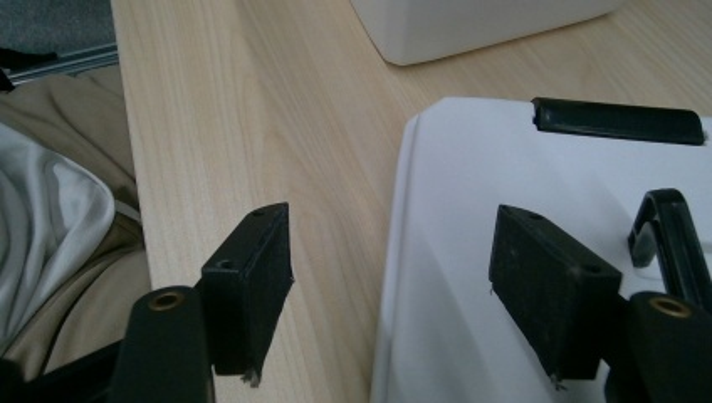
[request] The black latch at column 617, row 120 is how far from the camera?
[reply] 0.156 m from the camera.
[request] wondering how long the black latch at column 617, row 120 is
[reply] Looks like 0.068 m.
[request] Looking at this photo, what's the depth of the black handle at column 667, row 222?
[reply] It's about 0.088 m away.
[request] If you measured straight from the black latch at column 617, row 120 to the black handle at column 667, row 222 with a ruler, what would you get?
[reply] approx 0.088 m
